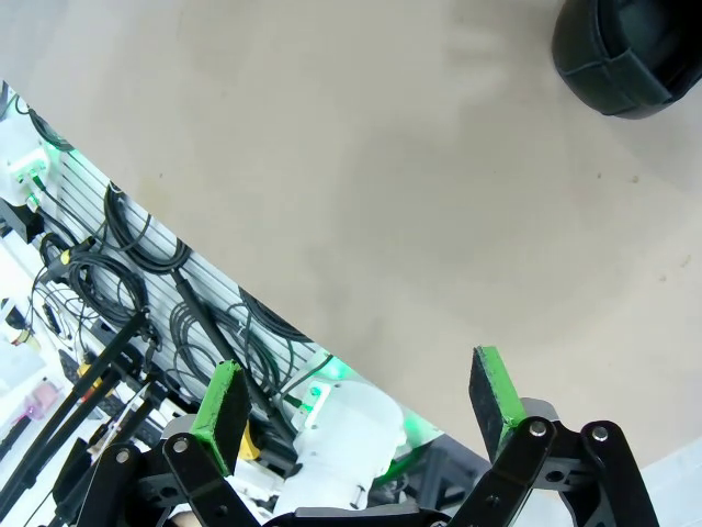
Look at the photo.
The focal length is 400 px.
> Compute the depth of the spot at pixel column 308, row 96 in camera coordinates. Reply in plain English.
Maybe 9.9 in.
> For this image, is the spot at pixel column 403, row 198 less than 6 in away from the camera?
no
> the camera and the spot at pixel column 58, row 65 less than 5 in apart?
no
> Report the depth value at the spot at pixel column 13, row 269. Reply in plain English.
Its depth is about 30.3 in.
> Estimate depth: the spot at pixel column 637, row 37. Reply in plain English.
Depth: 3.9 in.
